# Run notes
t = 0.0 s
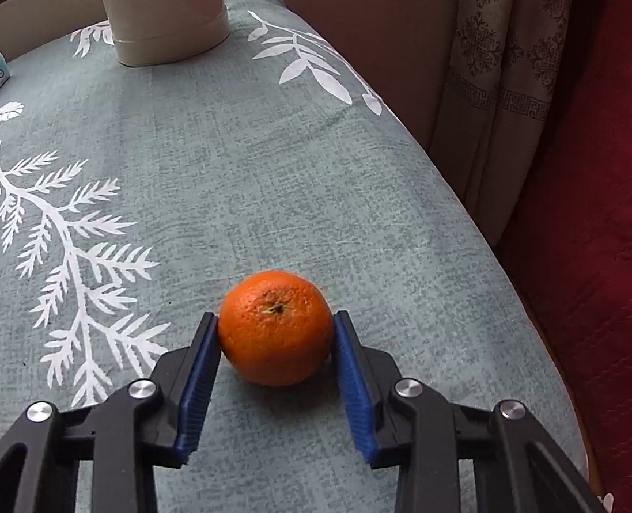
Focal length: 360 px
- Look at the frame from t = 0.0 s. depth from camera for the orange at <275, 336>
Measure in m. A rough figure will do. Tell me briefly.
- Depth: 0.10 m.
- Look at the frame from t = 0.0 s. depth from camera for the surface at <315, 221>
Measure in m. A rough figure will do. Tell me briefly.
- About 0.17 m.
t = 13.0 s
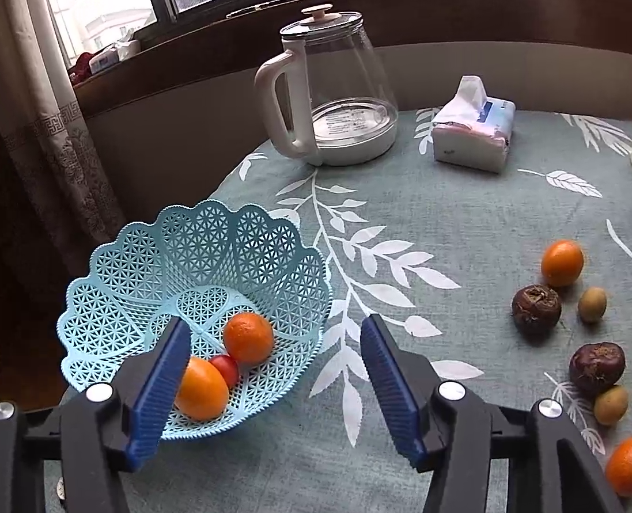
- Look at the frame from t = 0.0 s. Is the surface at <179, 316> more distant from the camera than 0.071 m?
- Yes
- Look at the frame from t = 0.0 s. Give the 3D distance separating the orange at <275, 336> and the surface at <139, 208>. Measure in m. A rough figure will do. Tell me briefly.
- I'd say 0.12 m.
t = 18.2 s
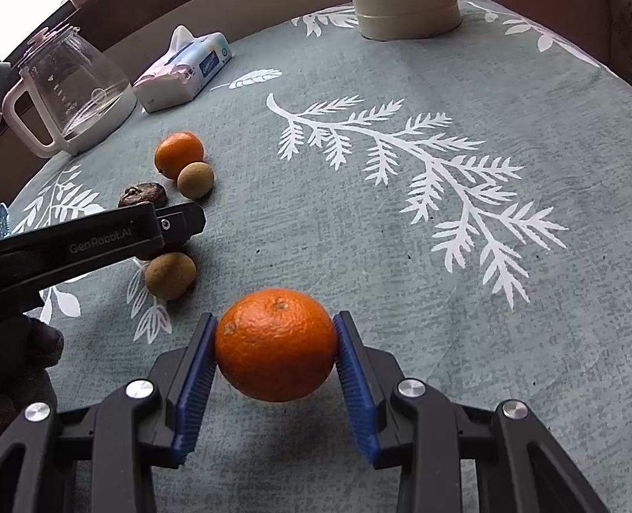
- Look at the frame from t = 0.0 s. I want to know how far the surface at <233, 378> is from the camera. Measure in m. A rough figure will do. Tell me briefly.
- The camera is 0.13 m from the surface at <233, 378>.
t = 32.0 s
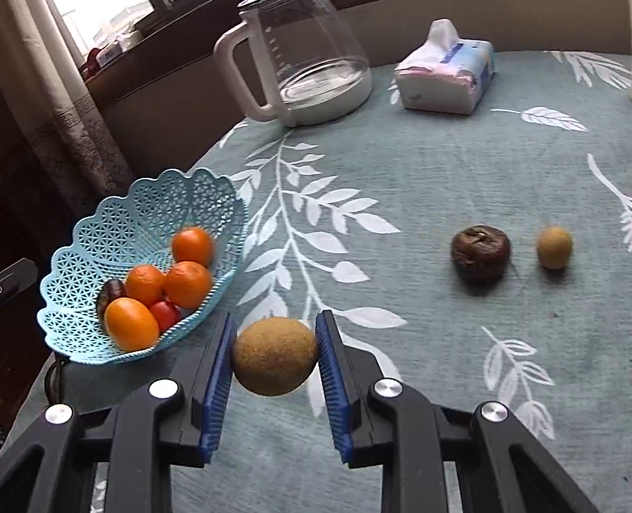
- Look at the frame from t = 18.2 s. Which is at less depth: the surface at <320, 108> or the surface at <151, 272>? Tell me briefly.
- Should be the surface at <151, 272>.
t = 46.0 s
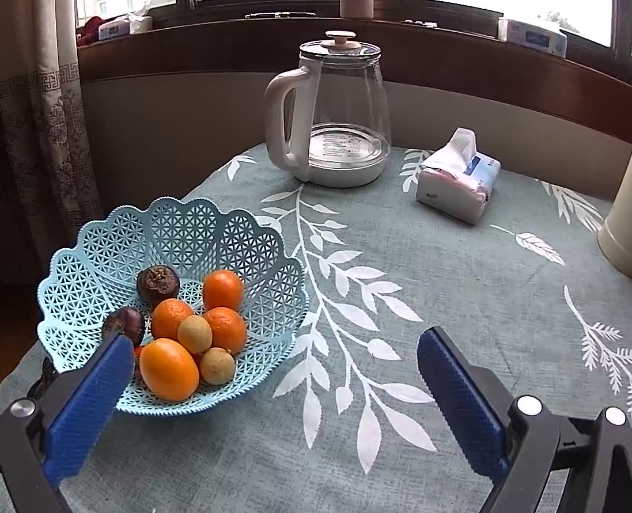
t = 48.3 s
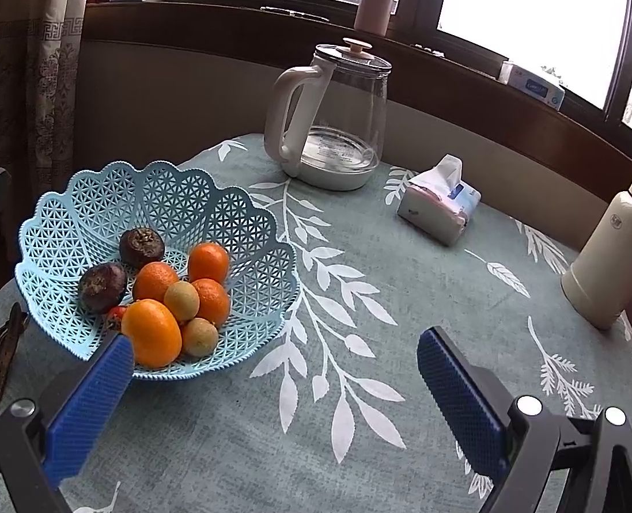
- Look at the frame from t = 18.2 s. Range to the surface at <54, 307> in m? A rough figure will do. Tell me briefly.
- 0.22 m or so.
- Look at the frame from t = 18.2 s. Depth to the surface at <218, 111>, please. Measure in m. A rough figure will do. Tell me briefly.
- Around 0.32 m.
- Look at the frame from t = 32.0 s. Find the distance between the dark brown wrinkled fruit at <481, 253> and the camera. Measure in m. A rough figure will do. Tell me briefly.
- Roughly 0.20 m from the viewpoint.
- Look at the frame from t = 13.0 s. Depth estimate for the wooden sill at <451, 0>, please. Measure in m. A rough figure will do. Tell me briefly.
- Close to 0.45 m.
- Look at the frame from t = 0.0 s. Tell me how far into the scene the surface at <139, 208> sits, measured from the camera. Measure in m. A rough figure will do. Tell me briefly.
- It's roughly 0.17 m from the lens.
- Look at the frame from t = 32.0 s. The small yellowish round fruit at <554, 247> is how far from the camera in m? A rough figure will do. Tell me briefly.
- Around 0.18 m.
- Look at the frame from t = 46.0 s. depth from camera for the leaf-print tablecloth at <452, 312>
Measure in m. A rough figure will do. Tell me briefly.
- It's roughly 0.32 m from the lens.
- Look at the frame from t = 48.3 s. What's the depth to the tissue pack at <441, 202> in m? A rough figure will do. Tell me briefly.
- 0.45 m.
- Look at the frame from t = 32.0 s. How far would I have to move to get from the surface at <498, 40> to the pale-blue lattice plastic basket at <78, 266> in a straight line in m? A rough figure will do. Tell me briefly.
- Roughly 0.69 m in a straight line.
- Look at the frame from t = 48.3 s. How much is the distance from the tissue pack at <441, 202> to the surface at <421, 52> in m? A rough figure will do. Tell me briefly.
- Approximately 0.33 m.
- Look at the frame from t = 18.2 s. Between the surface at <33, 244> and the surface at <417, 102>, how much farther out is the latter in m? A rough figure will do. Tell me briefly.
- About 0.14 m.
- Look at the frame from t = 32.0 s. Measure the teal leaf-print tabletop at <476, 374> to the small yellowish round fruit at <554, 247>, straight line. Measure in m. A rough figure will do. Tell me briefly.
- Best guess: 0.09 m.
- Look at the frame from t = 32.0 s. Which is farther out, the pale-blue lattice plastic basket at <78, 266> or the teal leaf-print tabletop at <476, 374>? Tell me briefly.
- The pale-blue lattice plastic basket is deeper.
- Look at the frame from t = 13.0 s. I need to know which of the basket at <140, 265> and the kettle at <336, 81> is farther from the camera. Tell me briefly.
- The kettle, by depth.
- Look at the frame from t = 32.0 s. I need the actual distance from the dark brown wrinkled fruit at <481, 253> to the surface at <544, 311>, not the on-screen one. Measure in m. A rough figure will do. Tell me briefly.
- 0.06 m
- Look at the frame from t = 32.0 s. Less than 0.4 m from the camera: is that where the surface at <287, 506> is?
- Yes
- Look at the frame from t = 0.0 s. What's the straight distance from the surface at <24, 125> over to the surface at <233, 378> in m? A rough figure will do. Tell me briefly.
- I get 0.29 m.
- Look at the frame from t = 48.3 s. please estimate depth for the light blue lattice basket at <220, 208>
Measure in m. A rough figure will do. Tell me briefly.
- Close to 0.32 m.
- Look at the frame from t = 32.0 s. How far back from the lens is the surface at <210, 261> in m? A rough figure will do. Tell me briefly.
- Depth: 0.31 m.
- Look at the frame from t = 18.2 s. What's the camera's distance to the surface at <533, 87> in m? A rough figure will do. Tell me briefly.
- Depth: 0.20 m.
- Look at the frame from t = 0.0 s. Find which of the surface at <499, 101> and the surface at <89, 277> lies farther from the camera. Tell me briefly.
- That's the surface at <499, 101>.
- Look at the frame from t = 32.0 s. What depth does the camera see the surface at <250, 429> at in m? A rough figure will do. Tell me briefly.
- Somewhere near 0.19 m.
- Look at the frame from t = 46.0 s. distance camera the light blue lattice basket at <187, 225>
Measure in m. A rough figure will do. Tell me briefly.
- Approximately 0.33 m.
